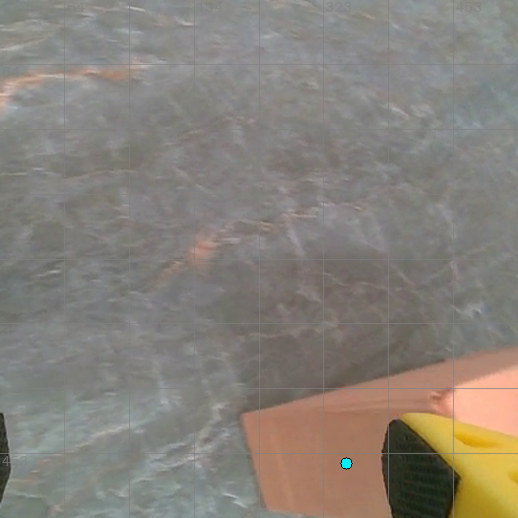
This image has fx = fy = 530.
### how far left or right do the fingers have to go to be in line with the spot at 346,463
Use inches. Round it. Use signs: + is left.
-2

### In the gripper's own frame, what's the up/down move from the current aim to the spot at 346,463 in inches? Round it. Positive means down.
3

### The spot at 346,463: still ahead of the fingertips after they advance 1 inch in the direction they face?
Yep.

